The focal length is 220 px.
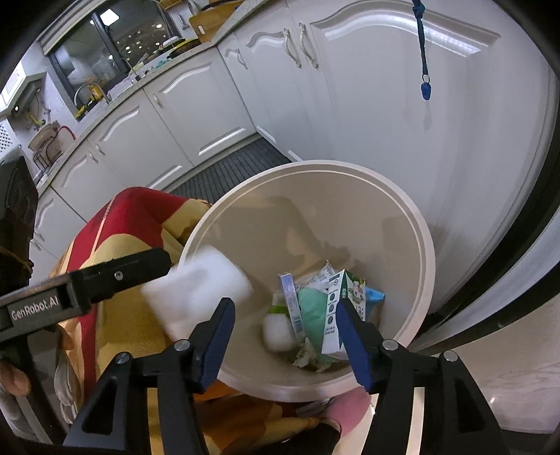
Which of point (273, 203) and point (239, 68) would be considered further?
point (239, 68)

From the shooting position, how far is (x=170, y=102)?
2.904 feet

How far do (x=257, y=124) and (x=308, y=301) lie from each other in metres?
1.173

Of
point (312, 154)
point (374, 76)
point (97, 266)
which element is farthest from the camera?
point (312, 154)

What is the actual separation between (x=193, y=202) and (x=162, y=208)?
9.8cm

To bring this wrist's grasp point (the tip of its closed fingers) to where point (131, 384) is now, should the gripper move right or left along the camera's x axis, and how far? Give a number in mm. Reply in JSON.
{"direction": "left", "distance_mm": 53}

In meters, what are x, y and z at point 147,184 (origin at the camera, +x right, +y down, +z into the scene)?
(-0.880, -0.422, 1.180)

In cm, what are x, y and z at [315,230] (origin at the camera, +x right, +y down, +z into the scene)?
(5.5, -3.0, 35.0)

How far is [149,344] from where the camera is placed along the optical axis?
159mm

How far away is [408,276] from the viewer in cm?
20.1

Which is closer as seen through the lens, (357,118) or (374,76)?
(374,76)

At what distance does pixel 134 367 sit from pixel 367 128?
1.378ft

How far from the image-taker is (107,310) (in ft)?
0.482

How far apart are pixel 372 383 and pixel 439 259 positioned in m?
0.354

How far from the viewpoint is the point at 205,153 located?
1.212 m

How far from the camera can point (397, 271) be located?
0.246 meters

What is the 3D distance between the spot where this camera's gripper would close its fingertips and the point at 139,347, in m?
0.139

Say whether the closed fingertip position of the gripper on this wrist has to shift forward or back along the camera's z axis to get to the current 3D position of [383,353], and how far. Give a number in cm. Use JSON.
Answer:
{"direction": "back", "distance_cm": 6.0}

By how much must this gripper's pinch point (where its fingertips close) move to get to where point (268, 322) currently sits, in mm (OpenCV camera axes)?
(-23, 88, 219)

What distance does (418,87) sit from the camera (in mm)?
163

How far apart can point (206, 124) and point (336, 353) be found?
132.1 centimetres

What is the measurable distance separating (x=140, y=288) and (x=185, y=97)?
3.962ft

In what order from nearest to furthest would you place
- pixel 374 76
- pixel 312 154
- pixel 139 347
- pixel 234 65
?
pixel 139 347 → pixel 374 76 → pixel 312 154 → pixel 234 65

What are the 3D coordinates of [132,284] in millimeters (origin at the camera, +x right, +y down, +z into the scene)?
(-86, 20, 101)

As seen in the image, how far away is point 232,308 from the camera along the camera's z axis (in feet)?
0.356

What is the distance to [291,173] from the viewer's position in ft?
0.891

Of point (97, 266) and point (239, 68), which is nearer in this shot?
point (97, 266)
